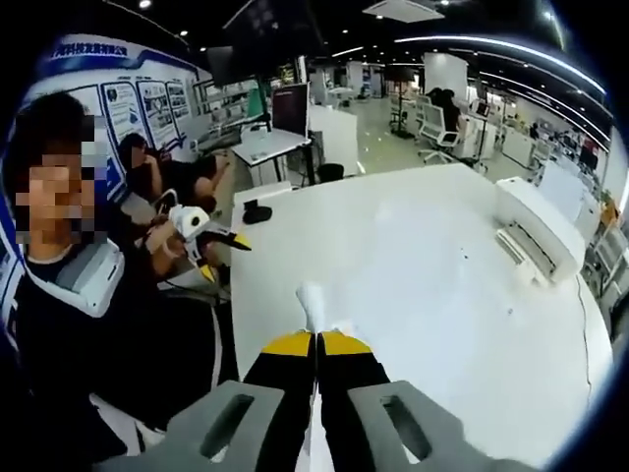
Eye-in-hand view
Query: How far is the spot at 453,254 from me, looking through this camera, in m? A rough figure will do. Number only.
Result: 0.46
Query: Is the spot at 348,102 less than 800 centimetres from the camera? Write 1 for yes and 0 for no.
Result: 1
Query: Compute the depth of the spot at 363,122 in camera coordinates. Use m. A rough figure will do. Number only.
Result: 4.53
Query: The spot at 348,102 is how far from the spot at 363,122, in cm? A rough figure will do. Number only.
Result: 95
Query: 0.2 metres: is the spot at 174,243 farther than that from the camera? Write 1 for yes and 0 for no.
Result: 1
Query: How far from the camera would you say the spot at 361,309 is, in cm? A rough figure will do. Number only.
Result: 39
